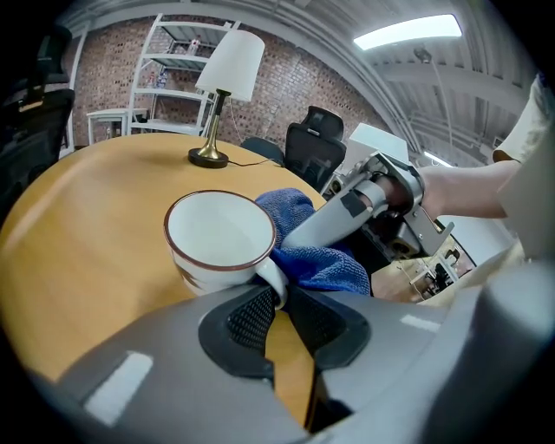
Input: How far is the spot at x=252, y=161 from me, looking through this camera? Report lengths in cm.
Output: Approximately 54.6 cm
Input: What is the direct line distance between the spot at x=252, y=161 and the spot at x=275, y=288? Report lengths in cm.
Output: Approximately 55.4 cm
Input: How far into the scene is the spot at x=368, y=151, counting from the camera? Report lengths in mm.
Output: Approximately 108 mm
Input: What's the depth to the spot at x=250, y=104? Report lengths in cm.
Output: Approximately 158.5 cm
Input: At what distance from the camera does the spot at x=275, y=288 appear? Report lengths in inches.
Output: Approximately 3.8 in
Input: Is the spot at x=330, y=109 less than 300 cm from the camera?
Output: Yep
